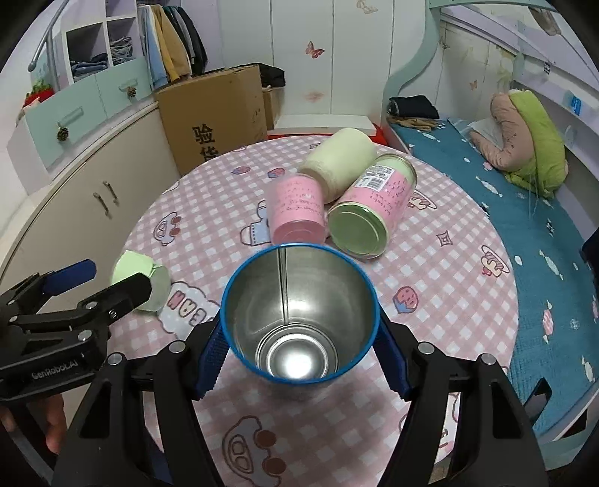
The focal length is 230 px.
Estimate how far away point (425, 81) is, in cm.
114.6
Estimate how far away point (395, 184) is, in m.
0.23
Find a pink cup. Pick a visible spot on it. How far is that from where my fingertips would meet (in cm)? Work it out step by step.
Where the fingertips would meet: pixel (301, 307), depth ≈ 12.9 cm
Pink cup: pixel (294, 198), depth ≈ 22.7 cm
Ahead = object depth - fingertip depth = 22.7 - 12.9 = 9.8 cm
Right of the fingertips ≈ -0.6 cm
Down from the fingertips ≈ -8.1 cm
Distance = √(ahead² + right² + down²) = √(9.8² + (-0.6)² + (-8.1)²) = 12.7 cm
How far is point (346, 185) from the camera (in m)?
0.27
